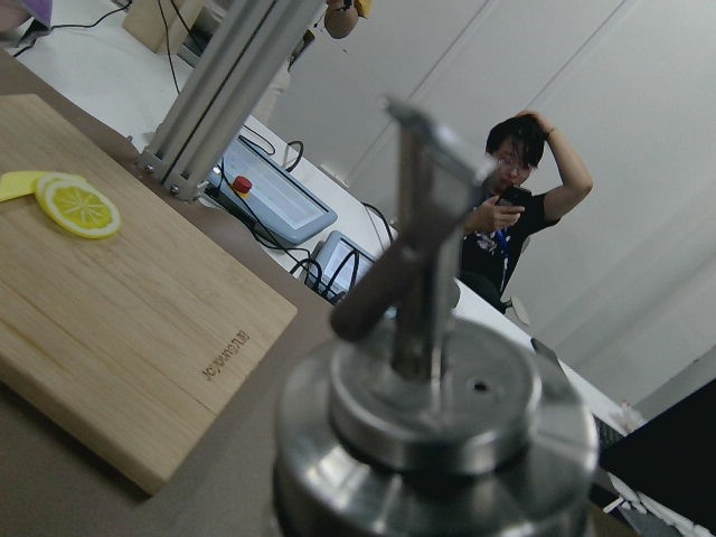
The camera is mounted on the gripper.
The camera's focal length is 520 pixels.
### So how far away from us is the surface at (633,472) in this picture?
66.1 cm

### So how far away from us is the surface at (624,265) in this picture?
242.4 cm

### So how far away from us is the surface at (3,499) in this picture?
24.8 cm

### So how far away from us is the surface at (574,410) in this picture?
16.7 cm

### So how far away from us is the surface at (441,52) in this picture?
220.0 cm

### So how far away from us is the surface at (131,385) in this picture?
32.3 cm

